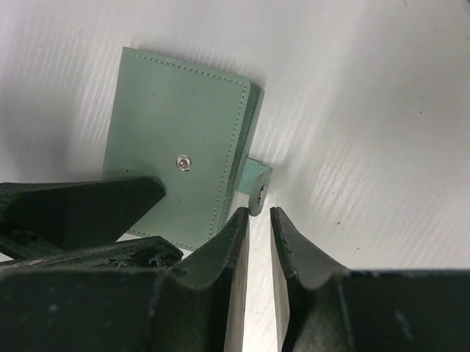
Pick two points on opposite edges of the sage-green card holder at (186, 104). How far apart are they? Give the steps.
True size ~ 7.9 cm
Edge pixels: (108, 135), (242, 169)
Size in the image = sqrt((242 - 108)**2 + (169 - 135)**2) = 138 px
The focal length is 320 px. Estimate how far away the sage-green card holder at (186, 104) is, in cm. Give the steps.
Depth = focal length * true size / size in the image = 320 * 7.9 / 138 = 18.3 cm
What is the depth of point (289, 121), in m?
0.18
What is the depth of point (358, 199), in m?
0.19
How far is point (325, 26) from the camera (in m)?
0.17
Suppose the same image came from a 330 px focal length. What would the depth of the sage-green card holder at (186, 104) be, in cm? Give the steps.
Depth = focal length * true size / size in the image = 330 * 7.9 / 138 = 18.9 cm
